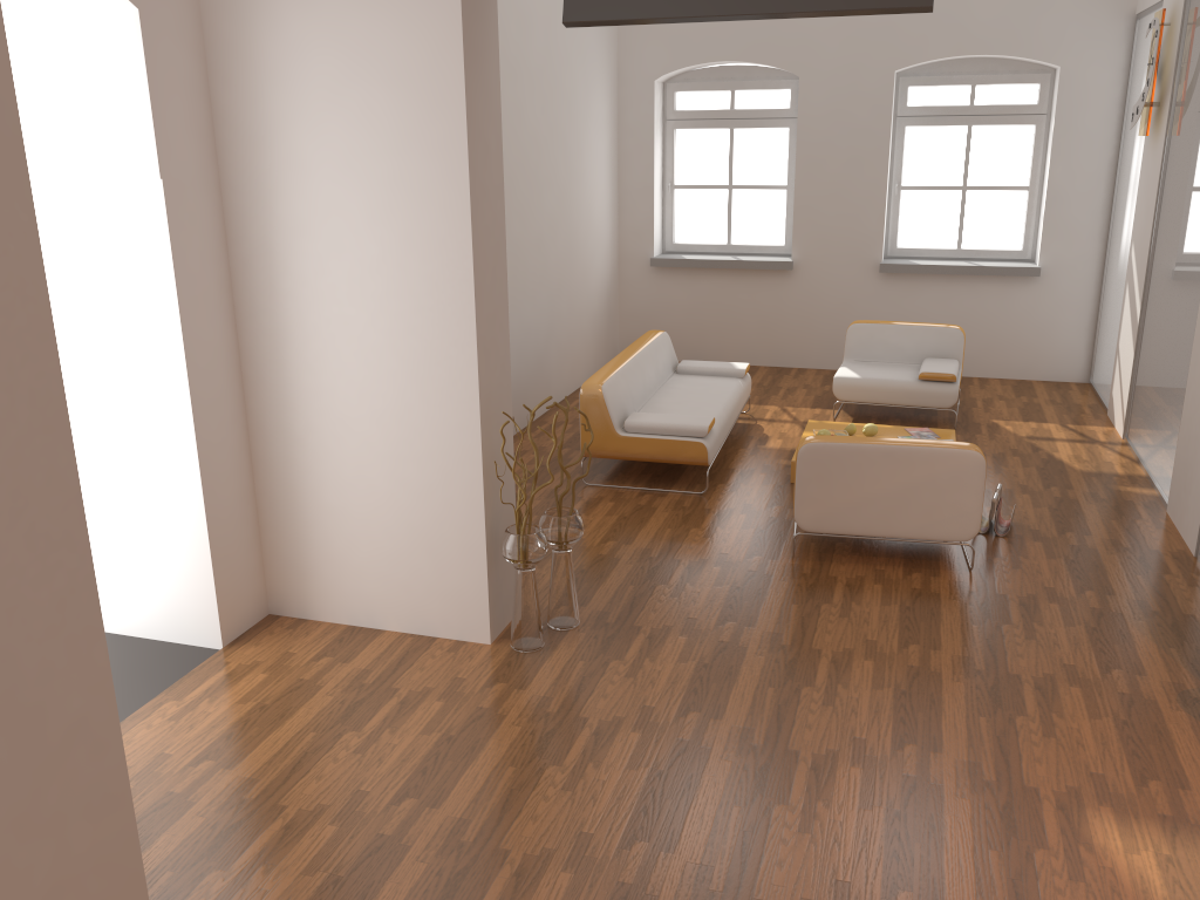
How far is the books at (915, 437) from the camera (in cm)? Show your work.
Endpoints: (897, 437), (938, 438)
True size ≈ 27.3 cm
Size in the image = √((938 - 897)² + (438 - 437)²) = 41 px
Focal length ≈ 1040 px
Depth = focal length × true size / size in the image = 1040 × 27.3 / 41 = 692.5 cm
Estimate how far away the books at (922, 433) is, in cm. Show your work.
Endpoints: (906, 428), (939, 437)
True size ≈ 23.9 cm
Size in the image = √((939 - 906)² + (437 - 428)²) = 34 px
Depth = focal length × true size / size in the image = 1040 × 23.9 / 34 = 731.1 cm
